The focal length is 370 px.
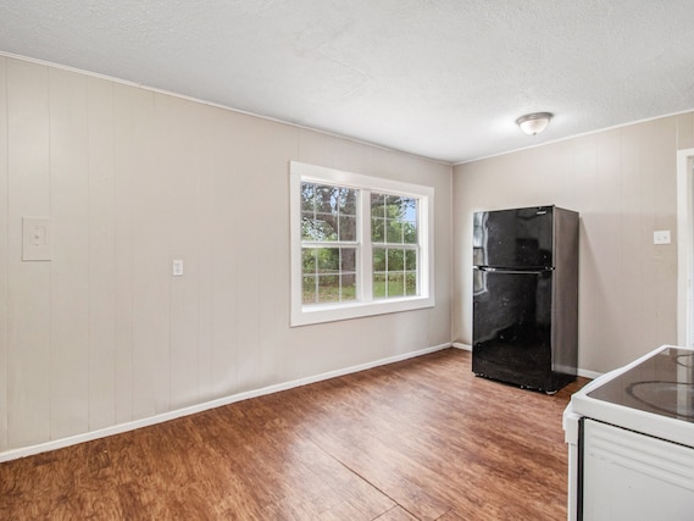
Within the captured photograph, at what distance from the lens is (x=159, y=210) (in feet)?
8.75

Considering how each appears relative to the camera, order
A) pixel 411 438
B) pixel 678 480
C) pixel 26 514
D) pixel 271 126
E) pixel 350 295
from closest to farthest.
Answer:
1. pixel 678 480
2. pixel 26 514
3. pixel 411 438
4. pixel 271 126
5. pixel 350 295

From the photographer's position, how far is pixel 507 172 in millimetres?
4298

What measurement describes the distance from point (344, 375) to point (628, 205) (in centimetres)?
310

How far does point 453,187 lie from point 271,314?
299 cm

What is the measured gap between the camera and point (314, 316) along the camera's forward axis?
3.49 m

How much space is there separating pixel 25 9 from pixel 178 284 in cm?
173

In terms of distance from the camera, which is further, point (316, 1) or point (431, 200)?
point (431, 200)

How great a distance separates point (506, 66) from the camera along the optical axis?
2385mm

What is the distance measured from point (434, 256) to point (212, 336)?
282cm

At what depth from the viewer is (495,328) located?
11.9ft

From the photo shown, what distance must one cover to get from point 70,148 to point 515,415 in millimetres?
3605

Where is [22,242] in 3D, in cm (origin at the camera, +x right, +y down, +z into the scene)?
(-193, -11, 219)

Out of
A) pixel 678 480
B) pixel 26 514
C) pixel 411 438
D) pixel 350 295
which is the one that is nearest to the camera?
pixel 678 480

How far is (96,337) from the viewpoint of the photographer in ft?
7.92

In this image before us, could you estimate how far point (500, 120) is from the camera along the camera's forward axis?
3.31 meters

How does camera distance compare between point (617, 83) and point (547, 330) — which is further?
point (547, 330)

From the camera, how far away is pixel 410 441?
244cm

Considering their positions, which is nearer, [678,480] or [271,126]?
[678,480]

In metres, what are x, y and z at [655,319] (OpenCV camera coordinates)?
(2.69, 0.51, 3.29)

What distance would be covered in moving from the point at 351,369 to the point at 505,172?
111 inches

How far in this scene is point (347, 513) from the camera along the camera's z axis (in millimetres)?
1740

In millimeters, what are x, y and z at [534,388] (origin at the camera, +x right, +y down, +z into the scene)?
(1677, 1144, 3352)
